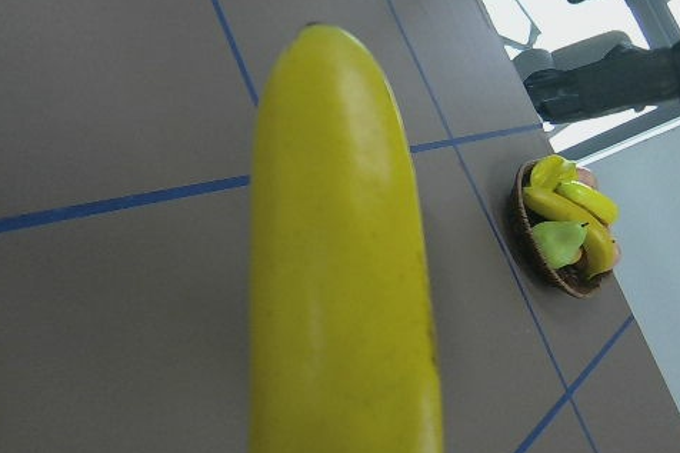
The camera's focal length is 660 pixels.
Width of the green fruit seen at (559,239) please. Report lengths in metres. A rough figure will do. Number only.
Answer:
0.07
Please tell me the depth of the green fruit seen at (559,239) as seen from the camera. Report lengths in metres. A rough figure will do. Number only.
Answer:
0.96
